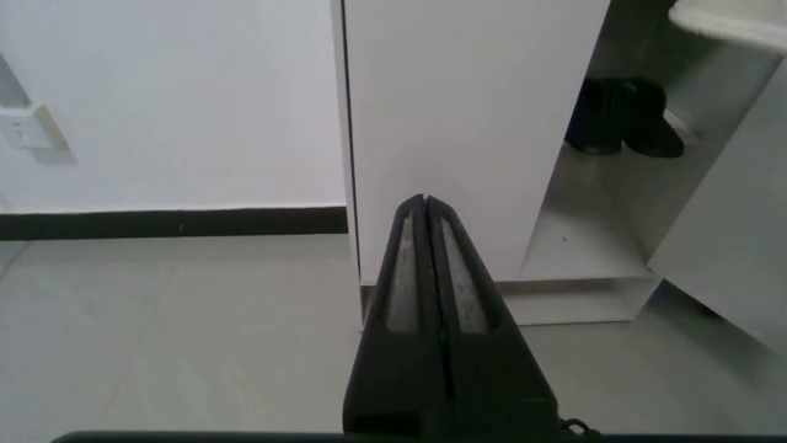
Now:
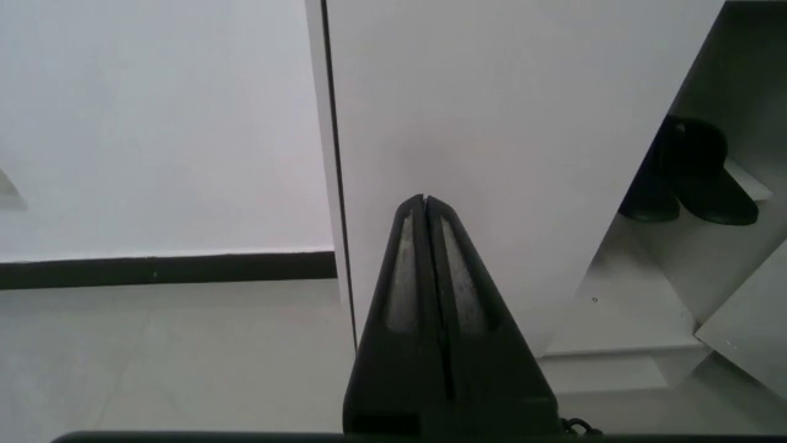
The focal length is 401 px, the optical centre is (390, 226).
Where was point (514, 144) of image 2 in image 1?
[484, 76]
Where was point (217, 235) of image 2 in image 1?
[238, 190]
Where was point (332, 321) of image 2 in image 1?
[339, 266]
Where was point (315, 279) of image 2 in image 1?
[328, 234]
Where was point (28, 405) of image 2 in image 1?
[80, 329]
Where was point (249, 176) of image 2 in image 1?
[269, 135]
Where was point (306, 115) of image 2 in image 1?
[321, 79]
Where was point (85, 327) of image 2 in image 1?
[122, 271]
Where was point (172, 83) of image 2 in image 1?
[209, 50]
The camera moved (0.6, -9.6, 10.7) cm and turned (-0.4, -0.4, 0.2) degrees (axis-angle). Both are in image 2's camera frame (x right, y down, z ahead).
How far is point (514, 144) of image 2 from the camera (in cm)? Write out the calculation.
Same point in image 1: (484, 76)
Lens distortion: small
Corrected for the turn = (484, 76) rotated by (0.4, 0.4, -0.2) degrees = (487, 72)
Parallax in y = 72 - 144 = -72 px
Pixels from centre = 72 - 226 = -154 px
Depth = (focal length × move down - pixels from centre × move ahead) / parallax = (401 × (-9.6) - (-154) × 10.7) / (-72) = (-3849.6 - (-1647.8)) / (-72) = -2201.8 / (-72) = 30.6 cm
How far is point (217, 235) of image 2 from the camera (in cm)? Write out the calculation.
Same point in image 1: (238, 190)
Lens distortion: small
Corrected for the turn = (238, 190) rotated by (0.4, 0.4, -0.2) degrees = (241, 188)
Parallax in y = 188 - 235 = -47 px
Pixels from centre = 188 - 226 = -38 px
Depth = (focal length × move down - pixels from centre × move ahead) / parallax = (401 × (-9.6) - (-38) × 10.7) / (-47) = (-3849.6 - (-406.6)) / (-47) = -3443 / (-47) = 73.3 cm
